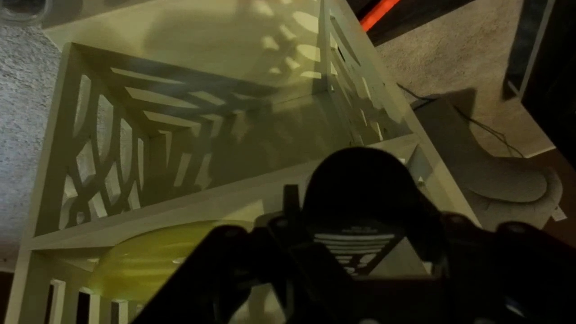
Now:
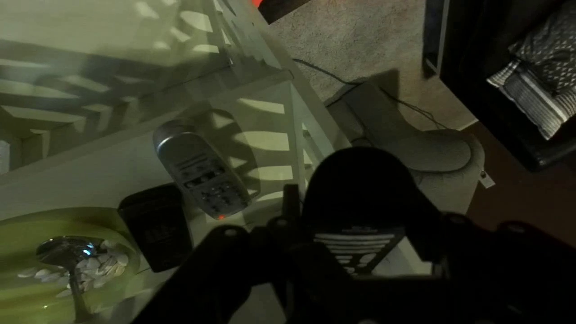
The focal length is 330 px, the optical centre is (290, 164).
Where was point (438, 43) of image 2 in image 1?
[526, 66]
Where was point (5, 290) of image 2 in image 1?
[160, 271]
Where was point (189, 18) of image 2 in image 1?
[303, 50]
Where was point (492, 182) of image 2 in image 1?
[563, 216]
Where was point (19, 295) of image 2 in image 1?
[165, 275]
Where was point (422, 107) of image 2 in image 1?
[495, 128]
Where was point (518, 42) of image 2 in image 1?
out of view
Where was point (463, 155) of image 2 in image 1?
[538, 187]
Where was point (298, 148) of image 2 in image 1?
hidden
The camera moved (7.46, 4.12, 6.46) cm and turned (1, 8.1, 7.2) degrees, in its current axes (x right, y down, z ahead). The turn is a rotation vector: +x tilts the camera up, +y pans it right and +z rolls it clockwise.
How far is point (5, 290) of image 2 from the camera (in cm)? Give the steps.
Same point in image 1: (160, 271)
Lens distortion: small
Corrected for the turn = (160, 271) rotated by (-1, -8.1, -7.2) degrees = (118, 305)
Shift in x = 118 - 5 = 113 px
Pixels from centre = 118 - 290 = -172 px
Depth = (focal length * move right - pixels from centre * move ahead) / shift = (330 * 7.46 - (-172) * 6.46) / 113 = (2461.8 - (-1111.12)) / 113 = 3572.92 / 113 = 31.6 cm
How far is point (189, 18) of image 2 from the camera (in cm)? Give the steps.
Same point in image 1: (303, 50)
Lens distortion: small
Corrected for the turn = (303, 50) rotated by (-1, -8.1, -7.2) degrees = (242, 58)
Shift in x = 242 - 189 = 53 px
Pixels from centre = 242 - 290 = -48 px
Depth = (focal length * move right - pixels from centre * move ahead) / shift = (330 * 7.46 - (-48) * 6.46) / 53 = (2461.8 - (-310.08)) / 53 = 2771.88 / 53 = 52.3 cm
